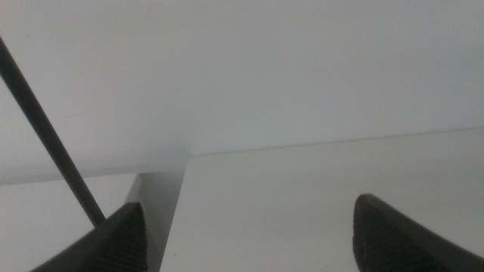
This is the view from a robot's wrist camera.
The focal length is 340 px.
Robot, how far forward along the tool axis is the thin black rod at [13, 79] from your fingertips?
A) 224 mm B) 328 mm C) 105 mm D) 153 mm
A

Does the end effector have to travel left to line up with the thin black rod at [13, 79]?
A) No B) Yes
B

